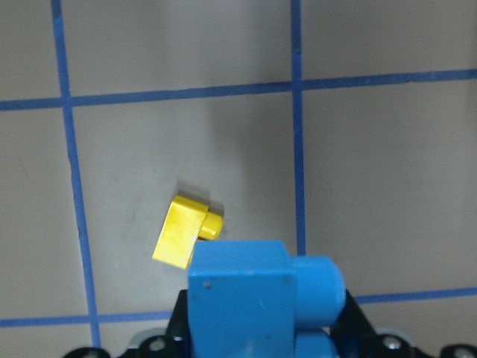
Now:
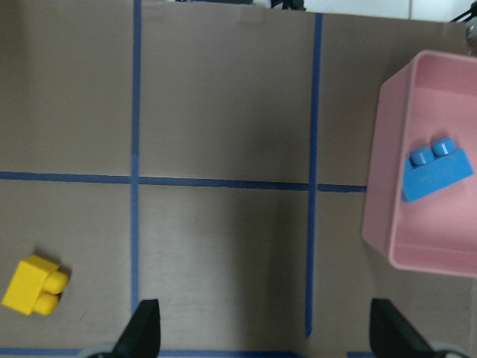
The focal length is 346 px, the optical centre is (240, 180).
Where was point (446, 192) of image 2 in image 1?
out of view
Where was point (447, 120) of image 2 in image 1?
out of view
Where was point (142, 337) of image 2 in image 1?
on the gripper
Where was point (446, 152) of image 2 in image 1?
out of view
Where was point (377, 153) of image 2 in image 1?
out of view
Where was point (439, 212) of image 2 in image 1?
out of view
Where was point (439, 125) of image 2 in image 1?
out of view
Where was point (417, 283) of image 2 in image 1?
out of view
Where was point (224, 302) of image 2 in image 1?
hidden
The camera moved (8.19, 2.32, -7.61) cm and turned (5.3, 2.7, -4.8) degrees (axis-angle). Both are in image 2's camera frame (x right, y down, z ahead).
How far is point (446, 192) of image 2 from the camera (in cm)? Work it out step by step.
In image 1: out of view, so can't triangulate
Depth: about 48.4 cm
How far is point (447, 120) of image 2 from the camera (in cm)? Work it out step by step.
In image 1: out of view, so can't triangulate
Depth: about 47.9 cm
